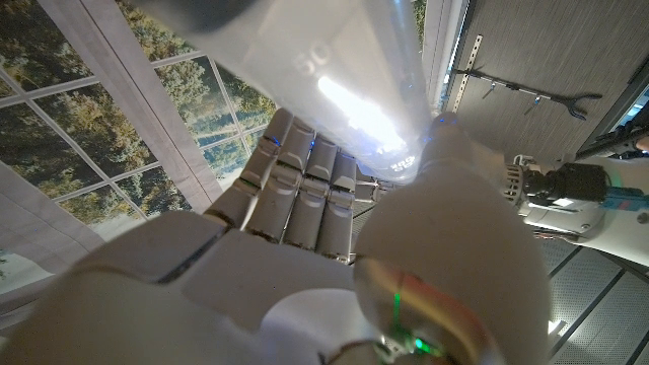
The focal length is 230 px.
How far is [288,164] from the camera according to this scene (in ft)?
0.36

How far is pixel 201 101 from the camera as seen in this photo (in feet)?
1.81

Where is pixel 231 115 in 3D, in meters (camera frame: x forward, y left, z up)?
(0.599, 0.256, 0.185)

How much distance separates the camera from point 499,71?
5.259 feet

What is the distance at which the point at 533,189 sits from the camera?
0.613ft

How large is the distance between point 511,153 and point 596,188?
194.1 cm

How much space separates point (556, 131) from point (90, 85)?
2111 mm

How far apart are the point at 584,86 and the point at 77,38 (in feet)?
6.68

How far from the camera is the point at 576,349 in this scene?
3.900ft

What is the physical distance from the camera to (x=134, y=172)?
571 mm

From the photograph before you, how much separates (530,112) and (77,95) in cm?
213.5

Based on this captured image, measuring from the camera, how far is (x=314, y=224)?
0.11 meters

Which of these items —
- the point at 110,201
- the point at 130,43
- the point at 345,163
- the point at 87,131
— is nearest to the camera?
the point at 345,163

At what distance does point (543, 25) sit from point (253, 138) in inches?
69.80

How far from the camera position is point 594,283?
1319 mm

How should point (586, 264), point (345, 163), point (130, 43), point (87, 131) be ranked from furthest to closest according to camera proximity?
point (586, 264) > point (87, 131) > point (130, 43) > point (345, 163)

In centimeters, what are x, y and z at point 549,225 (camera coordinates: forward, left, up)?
(21.0, -20.4, -3.0)

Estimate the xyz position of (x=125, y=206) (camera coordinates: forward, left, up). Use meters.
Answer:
(0.606, 0.544, -0.038)

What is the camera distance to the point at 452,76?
1893 mm

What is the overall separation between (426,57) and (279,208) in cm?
89.6

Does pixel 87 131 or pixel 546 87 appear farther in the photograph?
pixel 546 87

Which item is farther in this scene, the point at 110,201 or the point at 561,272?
the point at 561,272
